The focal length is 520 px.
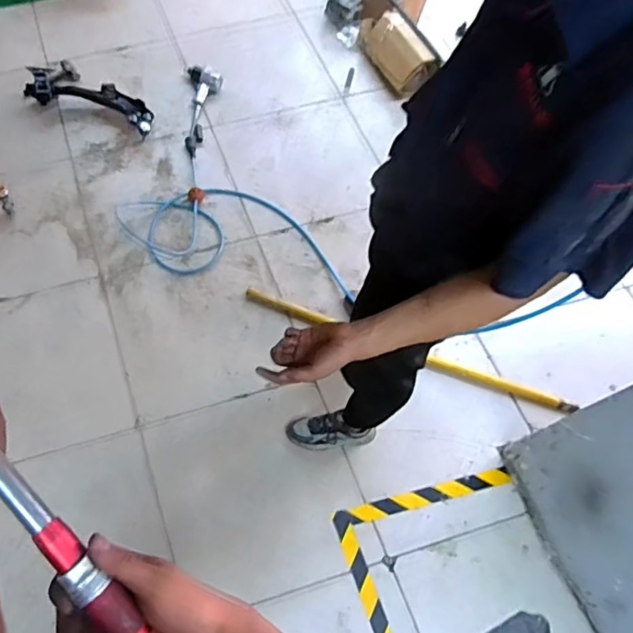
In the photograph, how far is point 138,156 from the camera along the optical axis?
6.992ft

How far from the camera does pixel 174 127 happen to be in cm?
223.2

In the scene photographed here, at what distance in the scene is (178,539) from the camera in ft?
4.666

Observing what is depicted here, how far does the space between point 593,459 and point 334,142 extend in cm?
150.7

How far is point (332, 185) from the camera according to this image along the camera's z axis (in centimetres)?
218.4

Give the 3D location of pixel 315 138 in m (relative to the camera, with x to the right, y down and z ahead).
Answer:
(-0.033, -0.741, 2.288)

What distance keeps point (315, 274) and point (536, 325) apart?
30.67 inches

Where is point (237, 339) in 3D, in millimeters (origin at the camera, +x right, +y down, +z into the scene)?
(-285, 80, 1779)

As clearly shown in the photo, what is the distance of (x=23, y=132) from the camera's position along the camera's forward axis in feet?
6.800

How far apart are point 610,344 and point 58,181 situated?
6.789 ft

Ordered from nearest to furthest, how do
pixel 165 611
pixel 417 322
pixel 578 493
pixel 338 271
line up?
pixel 165 611 → pixel 417 322 → pixel 578 493 → pixel 338 271

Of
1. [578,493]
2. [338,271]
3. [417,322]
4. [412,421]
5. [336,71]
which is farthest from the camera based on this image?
[336,71]

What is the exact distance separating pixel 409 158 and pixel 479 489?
46.79 inches

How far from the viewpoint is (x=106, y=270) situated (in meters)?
1.836

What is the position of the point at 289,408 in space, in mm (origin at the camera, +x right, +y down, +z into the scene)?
(-99, 302, 1695)

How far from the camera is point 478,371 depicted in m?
1.855

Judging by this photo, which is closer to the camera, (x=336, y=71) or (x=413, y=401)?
(x=413, y=401)

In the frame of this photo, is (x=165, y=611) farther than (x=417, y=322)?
No

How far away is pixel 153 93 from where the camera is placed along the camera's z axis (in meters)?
2.307

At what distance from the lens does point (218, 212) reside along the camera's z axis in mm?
2031

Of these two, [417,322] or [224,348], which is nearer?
[417,322]

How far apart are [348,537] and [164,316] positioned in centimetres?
94.9

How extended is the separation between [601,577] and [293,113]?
6.503 feet
